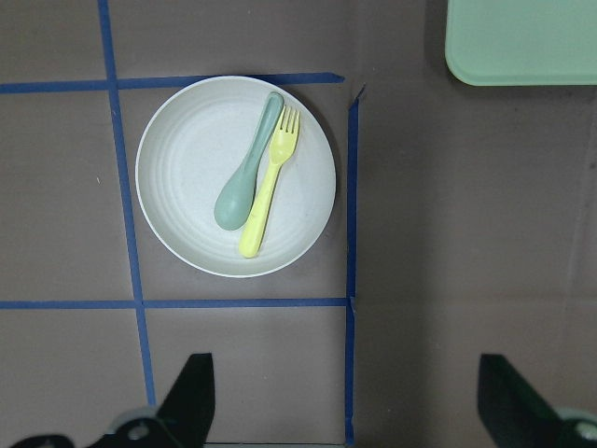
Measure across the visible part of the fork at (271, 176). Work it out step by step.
Actual size ≈ 16.2 cm
Edge pixels: (245, 256), (294, 110)
Apparent size = √((294 − 245)² + (256 − 110)²) = 154 px
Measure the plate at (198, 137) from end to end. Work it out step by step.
Actual size ≈ 20.3 cm
Edge pixels: (135, 176), (335, 176)
Apparent size = 335 − 135 = 200 px
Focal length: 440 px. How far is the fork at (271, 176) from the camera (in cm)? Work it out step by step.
Distance = focal length × actual size ÷ apparent size = 440 × 16.2 ÷ 154 = 46.3 cm
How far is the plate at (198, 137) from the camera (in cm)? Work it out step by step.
Distance = focal length × actual size ÷ apparent size = 440 × 20.3 ÷ 200 = 44.7 cm
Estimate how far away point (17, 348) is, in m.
0.520
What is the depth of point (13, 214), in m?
0.474
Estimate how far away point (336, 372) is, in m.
0.518
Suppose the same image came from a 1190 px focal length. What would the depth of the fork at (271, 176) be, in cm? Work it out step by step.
Distance = focal length × actual size ÷ apparent size = 1190 × 16.2 ÷ 154 = 125.2 cm
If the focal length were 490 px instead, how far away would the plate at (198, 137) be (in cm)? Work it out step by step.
Distance = focal length × actual size ÷ apparent size = 490 × 20.3 ÷ 200 = 49.7 cm
